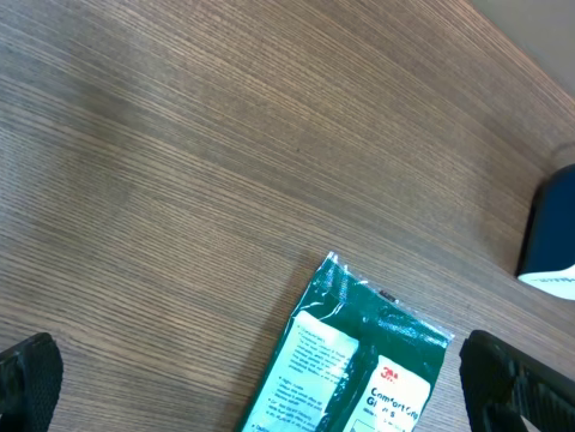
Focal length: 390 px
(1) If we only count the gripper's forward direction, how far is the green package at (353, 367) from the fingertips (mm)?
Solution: Approx. 130mm.
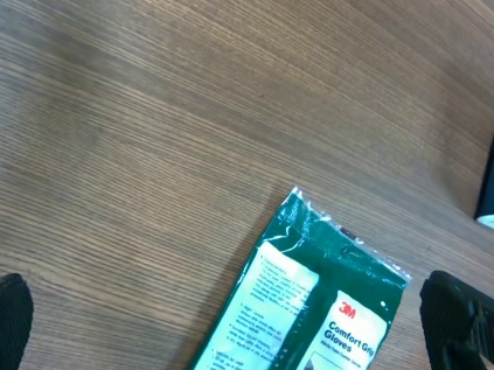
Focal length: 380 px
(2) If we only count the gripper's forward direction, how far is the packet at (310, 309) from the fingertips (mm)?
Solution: Approx. 128mm.
